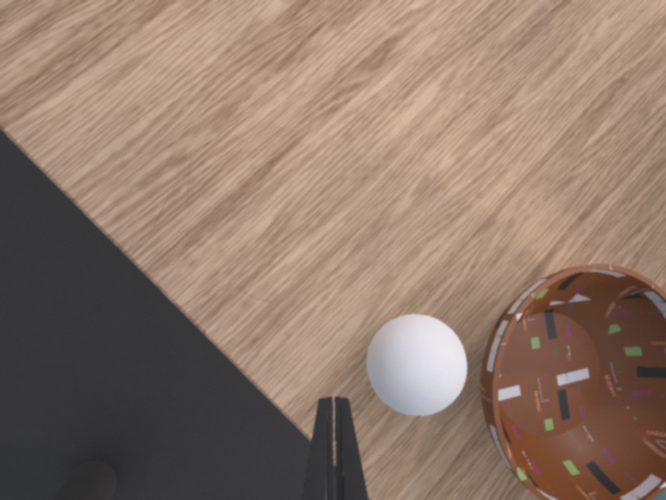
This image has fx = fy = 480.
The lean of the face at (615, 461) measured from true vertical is 32°.
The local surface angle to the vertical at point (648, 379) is 33°.
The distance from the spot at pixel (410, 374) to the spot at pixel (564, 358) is 16 cm.
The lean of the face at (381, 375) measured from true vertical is 23°.
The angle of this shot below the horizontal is 76°.
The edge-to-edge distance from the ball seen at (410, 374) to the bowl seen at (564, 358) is 1 cm.
